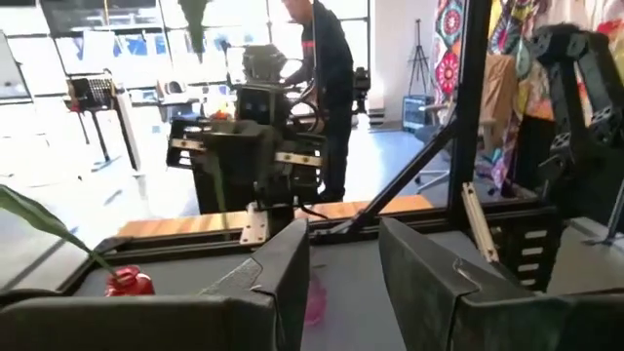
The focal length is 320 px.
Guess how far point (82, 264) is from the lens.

0.59 meters

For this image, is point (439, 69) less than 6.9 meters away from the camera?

yep

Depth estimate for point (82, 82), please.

3.37 meters

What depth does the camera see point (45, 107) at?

3.74 meters

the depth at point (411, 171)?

0.60 meters

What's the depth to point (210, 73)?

3.78 meters

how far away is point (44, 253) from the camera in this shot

2.17 meters

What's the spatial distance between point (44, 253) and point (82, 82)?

2.06 meters

